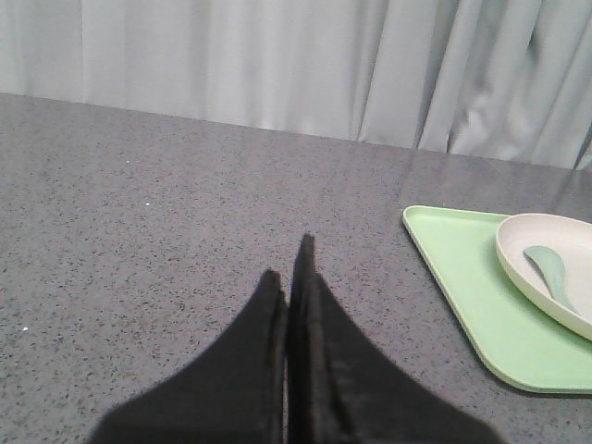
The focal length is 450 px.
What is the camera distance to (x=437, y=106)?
76.9 cm

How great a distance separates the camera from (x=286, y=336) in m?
0.11

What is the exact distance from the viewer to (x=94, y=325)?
33.6cm

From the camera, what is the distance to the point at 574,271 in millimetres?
521

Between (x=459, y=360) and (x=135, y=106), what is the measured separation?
0.59 metres

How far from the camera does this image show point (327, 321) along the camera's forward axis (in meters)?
0.09

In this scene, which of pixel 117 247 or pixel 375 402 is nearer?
pixel 375 402

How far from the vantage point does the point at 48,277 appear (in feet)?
1.21

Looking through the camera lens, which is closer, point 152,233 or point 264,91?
point 152,233

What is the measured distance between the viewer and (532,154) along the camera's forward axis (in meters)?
0.84

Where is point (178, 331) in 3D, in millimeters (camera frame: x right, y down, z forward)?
(-89, 98, 344)

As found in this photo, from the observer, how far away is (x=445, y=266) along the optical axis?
0.48 metres

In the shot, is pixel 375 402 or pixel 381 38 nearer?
pixel 375 402

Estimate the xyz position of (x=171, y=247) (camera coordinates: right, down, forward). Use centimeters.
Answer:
(-11.9, 4.4, 43.3)

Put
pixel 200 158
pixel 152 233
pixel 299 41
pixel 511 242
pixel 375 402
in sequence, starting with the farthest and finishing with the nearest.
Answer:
pixel 299 41 > pixel 200 158 > pixel 511 242 > pixel 152 233 > pixel 375 402

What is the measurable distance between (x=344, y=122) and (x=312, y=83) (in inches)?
3.46

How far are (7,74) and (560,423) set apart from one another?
0.79 metres

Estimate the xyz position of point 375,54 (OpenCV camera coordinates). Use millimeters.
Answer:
(124, -234, 723)

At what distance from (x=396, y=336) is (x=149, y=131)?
0.47 metres

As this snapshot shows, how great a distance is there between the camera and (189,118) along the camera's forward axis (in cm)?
74.0

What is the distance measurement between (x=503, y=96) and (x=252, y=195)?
19.35 inches

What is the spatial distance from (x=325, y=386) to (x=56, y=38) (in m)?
0.74

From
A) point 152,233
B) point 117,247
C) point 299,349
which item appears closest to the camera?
point 299,349
